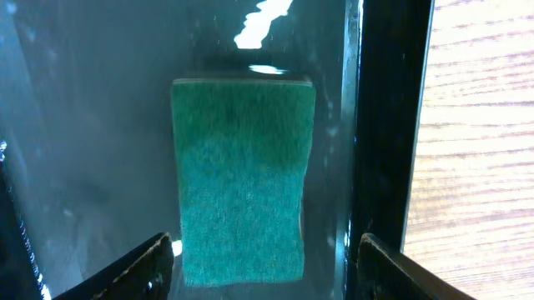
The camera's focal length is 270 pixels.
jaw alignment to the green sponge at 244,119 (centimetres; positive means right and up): [-0.8, 3.8]
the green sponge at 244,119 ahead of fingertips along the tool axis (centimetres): 2.8
